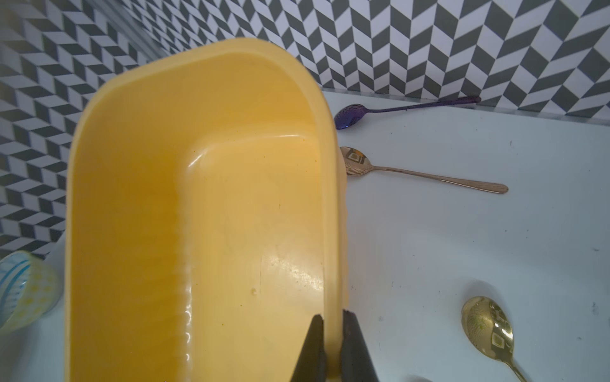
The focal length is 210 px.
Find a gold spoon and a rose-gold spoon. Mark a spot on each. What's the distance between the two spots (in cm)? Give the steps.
Gold spoon: at (489, 326), depth: about 19.7 cm
Rose-gold spoon: at (419, 172), depth: about 28.2 cm
Difference in the image plane: about 14.5 cm
Depth difference = 28.2 - 19.7 = 8.5 cm
Straight-line distance = sqrt(difference in the image plane^2 + depth difference^2) = sqrt(14.5^2 + 8.5^2) = 16.8 cm
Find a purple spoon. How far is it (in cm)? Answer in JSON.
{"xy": [396, 108], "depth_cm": 32.6}
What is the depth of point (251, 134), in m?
0.15
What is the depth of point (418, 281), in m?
0.23
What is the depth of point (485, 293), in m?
0.22
